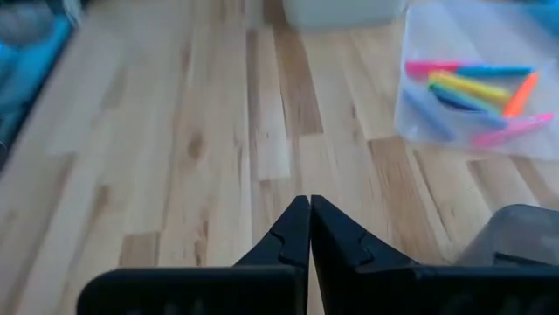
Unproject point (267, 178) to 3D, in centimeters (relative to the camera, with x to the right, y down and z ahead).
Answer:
(-1.7, 2.3, 30.2)

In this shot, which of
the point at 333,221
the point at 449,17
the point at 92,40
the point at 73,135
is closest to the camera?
the point at 333,221

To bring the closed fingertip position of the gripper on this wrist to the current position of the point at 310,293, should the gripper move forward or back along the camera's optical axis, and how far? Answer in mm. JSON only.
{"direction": "forward", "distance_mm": 129}

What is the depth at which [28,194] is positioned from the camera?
0.33m

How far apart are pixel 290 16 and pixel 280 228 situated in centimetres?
41.7

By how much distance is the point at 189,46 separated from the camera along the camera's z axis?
0.45 meters

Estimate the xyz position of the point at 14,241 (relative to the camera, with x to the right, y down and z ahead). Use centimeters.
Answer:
(-28.6, 9.0, 29.8)

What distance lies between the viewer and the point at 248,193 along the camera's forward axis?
0.30m

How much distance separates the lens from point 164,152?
0.34 m

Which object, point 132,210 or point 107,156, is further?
point 107,156

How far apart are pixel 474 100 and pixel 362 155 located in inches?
5.81

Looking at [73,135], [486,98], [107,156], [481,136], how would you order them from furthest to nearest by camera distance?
1. [73,135]
2. [107,156]
3. [486,98]
4. [481,136]

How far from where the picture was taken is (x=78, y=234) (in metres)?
0.29

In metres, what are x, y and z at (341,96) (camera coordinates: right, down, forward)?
(0.073, -0.076, 0.354)

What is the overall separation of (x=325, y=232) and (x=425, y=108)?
29.8cm

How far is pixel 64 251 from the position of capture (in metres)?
0.28

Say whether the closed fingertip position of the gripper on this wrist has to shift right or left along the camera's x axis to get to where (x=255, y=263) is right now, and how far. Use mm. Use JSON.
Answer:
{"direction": "left", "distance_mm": 16}

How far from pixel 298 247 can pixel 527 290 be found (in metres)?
0.04

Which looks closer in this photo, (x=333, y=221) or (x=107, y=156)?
(x=333, y=221)

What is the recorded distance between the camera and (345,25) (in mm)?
428

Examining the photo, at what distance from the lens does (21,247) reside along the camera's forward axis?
29.3 cm

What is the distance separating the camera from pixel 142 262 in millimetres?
269

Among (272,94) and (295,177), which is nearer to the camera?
(295,177)

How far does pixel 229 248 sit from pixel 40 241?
207mm

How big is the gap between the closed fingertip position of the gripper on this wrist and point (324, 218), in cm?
2.6

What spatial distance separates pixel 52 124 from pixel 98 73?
0.341 ft

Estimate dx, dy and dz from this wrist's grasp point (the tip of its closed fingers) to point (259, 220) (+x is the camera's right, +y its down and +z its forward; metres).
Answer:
(-0.034, 0.044, 0.169)
